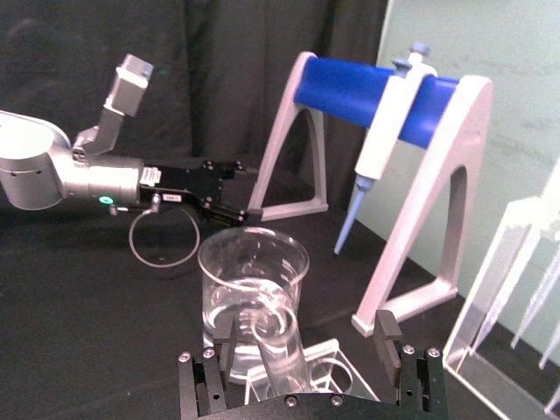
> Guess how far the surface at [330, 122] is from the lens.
96.8cm.
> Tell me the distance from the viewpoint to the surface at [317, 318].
42.7cm.
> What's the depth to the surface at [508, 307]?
73.0cm.
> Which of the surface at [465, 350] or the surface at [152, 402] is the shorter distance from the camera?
The surface at [152, 402].
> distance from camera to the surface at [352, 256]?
54.7cm.
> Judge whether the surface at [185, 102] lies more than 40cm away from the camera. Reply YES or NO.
YES.
